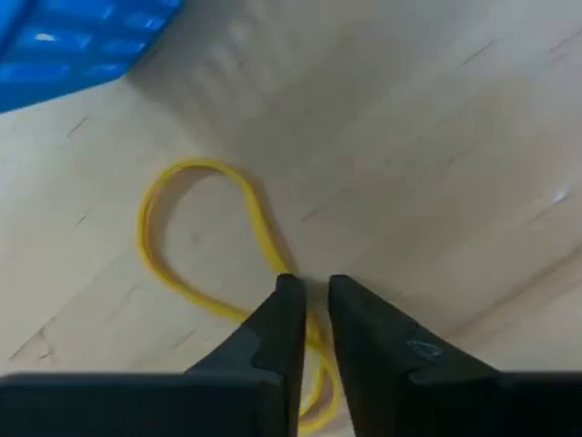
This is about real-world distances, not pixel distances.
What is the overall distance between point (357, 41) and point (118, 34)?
0.173 feet

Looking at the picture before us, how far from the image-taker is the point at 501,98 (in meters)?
0.092

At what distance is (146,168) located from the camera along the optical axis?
4.28 inches

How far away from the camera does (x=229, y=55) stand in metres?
0.098

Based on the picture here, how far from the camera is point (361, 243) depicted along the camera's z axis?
10.5cm

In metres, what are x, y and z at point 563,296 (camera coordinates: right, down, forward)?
(0.070, 0.020, 0.102)

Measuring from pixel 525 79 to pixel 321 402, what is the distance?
0.337 ft

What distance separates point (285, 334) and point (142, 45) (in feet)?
0.247

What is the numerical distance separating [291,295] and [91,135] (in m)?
0.071

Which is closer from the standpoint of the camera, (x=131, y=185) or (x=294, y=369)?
(x=294, y=369)

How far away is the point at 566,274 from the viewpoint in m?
0.100

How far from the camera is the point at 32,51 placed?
0.057m

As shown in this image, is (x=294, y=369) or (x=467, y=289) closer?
(x=294, y=369)

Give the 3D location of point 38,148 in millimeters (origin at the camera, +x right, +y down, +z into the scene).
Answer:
(-73, -20, 112)

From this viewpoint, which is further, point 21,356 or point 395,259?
point 21,356

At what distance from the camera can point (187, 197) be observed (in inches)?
4.30

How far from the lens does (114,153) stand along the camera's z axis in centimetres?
10.9
